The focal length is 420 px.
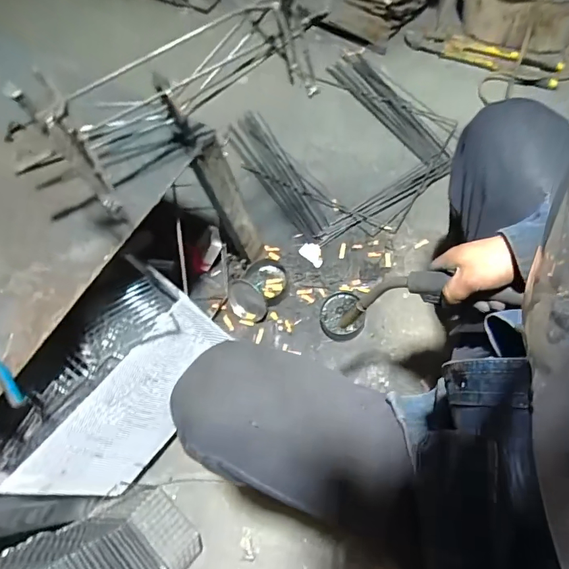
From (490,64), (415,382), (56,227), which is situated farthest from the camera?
(490,64)

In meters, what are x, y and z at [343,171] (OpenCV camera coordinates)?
(0.163, -0.293, 1.108)

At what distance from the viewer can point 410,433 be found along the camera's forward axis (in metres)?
0.401

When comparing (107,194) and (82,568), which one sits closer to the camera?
(107,194)

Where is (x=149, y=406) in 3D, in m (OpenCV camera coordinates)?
(-0.221, 0.209, 0.726)

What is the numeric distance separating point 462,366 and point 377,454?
15.4 cm

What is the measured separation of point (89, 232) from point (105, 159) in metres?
0.125

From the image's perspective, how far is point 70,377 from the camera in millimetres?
651

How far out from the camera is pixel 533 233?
388mm

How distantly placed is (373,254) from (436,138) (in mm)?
369

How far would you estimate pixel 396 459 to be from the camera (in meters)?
0.369

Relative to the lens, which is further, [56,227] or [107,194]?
[56,227]

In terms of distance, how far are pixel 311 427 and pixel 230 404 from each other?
7.7 centimetres

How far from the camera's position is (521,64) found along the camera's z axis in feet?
3.333

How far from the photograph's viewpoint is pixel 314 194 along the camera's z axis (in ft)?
3.434

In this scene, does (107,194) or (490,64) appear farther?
(490,64)

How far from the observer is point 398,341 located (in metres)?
0.855

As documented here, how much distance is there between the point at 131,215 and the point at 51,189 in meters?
0.120

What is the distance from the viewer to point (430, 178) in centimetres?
99.3

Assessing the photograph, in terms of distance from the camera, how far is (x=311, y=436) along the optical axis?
14.64 inches

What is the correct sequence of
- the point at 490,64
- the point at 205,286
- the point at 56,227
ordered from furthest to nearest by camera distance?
the point at 490,64 > the point at 205,286 > the point at 56,227

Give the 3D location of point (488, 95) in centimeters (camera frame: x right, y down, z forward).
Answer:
(55.6, -50.8, 109.7)

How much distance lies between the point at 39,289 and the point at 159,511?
0.489 m
